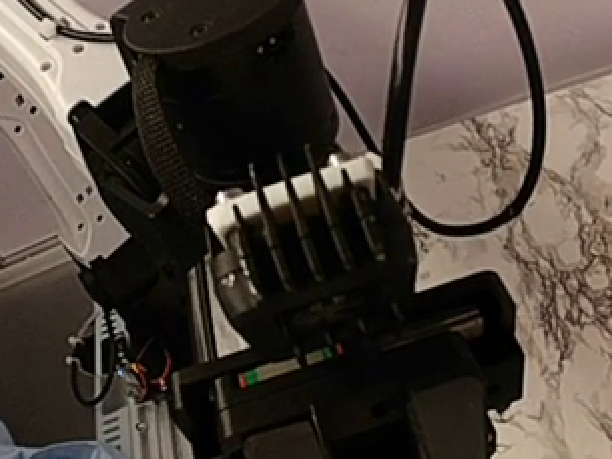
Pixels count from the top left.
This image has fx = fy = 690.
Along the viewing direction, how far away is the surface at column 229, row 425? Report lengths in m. approximately 0.173m
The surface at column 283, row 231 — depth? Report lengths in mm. approximately 122mm
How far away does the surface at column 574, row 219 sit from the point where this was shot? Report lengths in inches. approximately 25.9in
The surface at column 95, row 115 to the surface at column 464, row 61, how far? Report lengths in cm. approximately 62.3cm
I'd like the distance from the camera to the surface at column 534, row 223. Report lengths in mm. approximately 671mm
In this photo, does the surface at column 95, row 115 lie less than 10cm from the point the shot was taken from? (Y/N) N
